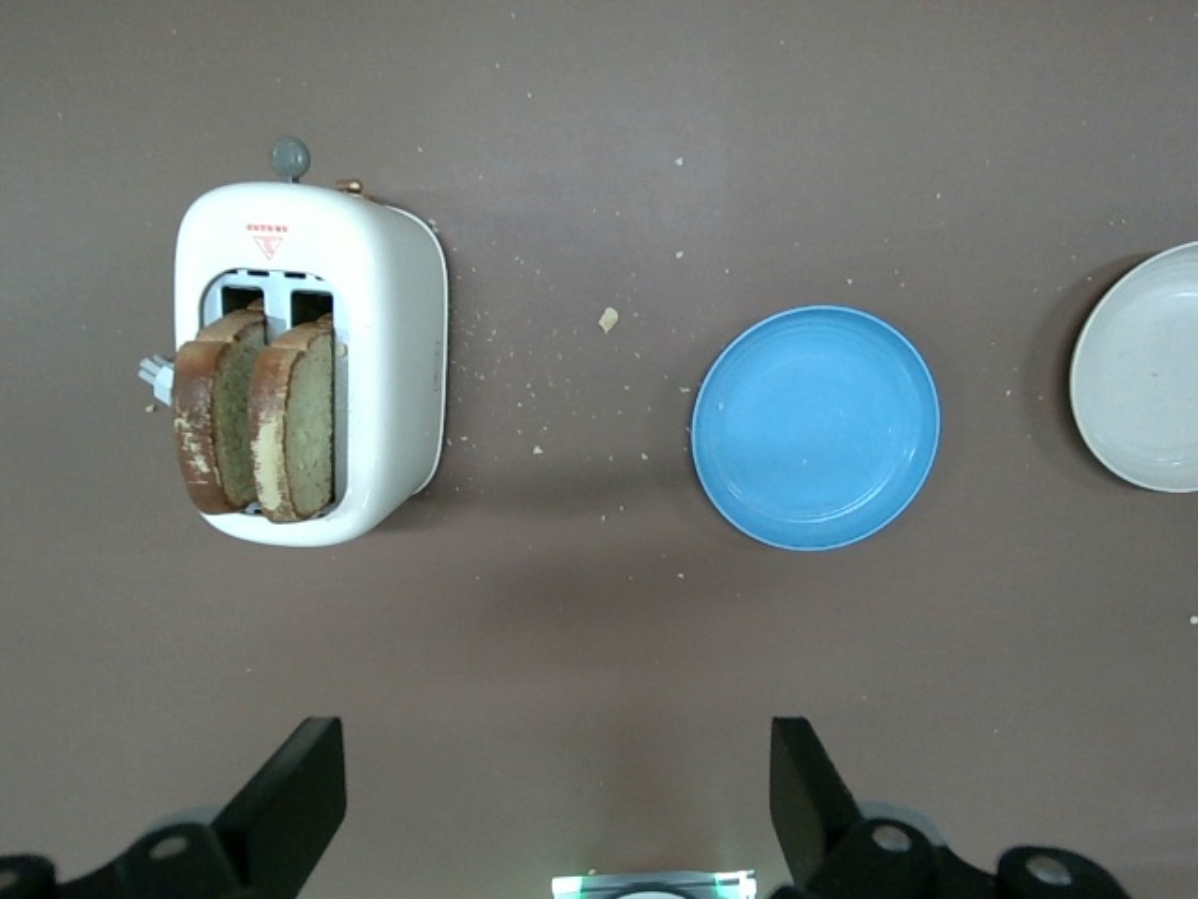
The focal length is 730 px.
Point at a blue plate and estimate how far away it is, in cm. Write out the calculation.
Position in the image: (817, 426)
Endpoints: (725, 518), (905, 338)
Size in pixels = √((905 - 725)² + (518 - 338)²) = 255 px
Real size ≈ 20.0 cm
Depth = focal length · real size / size in pixels = 730 · 20.0 / 255 = 57.3 cm
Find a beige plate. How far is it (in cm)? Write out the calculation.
Position in the image: (1146, 373)
Endpoints: (1133, 268), (1133, 484)
Size in pixels = 484 - 268 = 216 px
Real size ≈ 17.2 cm
Depth = focal length · real size / size in pixels = 730 · 17.2 / 216 = 58.1 cm
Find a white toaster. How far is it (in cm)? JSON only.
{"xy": [384, 356], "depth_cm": 43.0}
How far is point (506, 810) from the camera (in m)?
0.682
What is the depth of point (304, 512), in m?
0.410
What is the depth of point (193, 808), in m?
0.685
